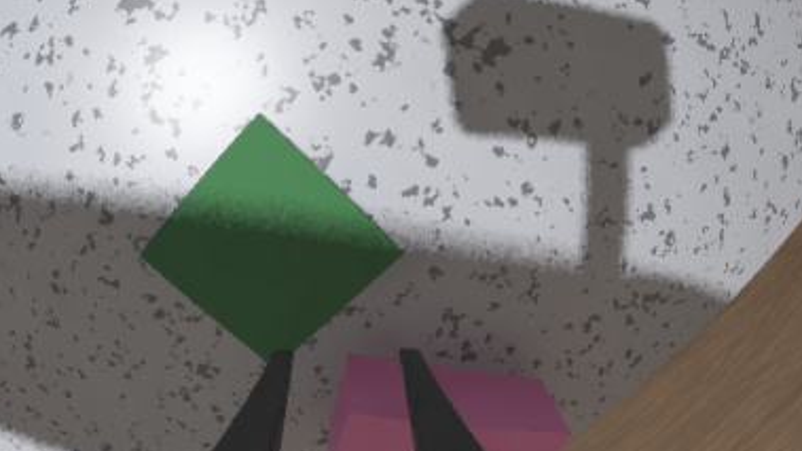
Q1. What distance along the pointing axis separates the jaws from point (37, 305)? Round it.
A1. 1 inch.

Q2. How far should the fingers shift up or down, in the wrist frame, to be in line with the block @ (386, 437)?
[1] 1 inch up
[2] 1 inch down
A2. [2] 1 inch down

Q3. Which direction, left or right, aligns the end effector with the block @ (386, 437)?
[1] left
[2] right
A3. [2] right

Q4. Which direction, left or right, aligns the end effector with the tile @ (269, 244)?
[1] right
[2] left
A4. [2] left

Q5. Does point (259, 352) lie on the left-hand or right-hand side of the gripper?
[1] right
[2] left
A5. [2] left

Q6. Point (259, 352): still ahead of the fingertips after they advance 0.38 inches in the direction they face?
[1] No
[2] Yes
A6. [2] Yes

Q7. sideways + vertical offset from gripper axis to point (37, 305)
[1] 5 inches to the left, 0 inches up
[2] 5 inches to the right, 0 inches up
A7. [1] 5 inches to the left, 0 inches up

